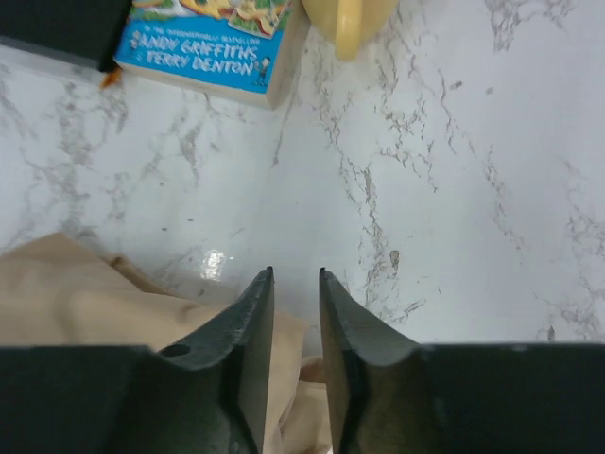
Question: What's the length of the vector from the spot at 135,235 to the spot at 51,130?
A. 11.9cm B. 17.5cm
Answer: A

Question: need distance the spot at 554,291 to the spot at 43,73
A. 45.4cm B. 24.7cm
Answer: A

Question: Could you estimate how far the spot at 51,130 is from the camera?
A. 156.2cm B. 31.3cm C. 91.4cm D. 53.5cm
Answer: B

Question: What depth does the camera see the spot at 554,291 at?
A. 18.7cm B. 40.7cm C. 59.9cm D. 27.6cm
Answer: D

